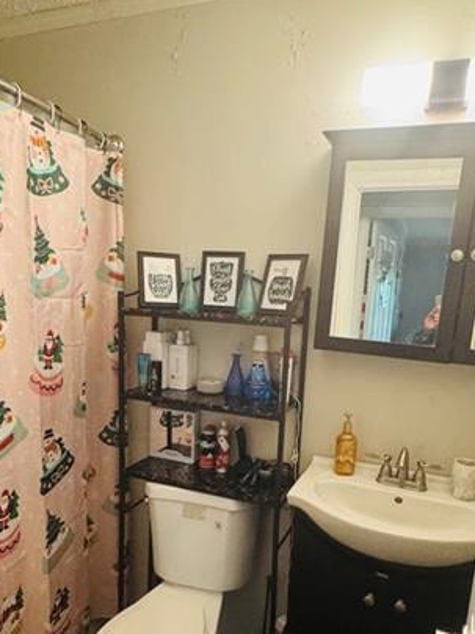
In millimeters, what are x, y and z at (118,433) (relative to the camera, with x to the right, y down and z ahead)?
(-457, 462, 1812)

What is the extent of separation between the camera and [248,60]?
1.76 m

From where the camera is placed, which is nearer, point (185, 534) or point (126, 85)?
point (185, 534)

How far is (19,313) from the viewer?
1.45 metres

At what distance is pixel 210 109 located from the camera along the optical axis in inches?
71.6

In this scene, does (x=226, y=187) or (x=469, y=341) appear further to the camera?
(x=226, y=187)

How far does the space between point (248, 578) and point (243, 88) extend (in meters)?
1.71

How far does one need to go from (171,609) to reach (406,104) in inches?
68.4

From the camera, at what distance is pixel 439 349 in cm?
142

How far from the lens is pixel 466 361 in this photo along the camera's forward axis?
140cm

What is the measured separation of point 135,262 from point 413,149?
3.48 feet

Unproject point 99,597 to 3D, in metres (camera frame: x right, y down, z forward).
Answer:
(-0.57, 1.17, 1.84)

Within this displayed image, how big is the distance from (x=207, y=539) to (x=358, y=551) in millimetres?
555

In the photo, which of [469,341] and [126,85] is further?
[126,85]

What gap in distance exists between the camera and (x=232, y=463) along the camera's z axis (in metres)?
1.72

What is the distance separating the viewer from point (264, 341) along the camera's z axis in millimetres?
1649

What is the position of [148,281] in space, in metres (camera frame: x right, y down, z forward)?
(-0.32, -0.11, 1.79)

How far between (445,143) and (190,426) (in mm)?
1204

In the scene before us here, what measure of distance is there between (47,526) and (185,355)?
0.77m

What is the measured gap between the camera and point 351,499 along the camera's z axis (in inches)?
56.4

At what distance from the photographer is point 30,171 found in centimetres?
153
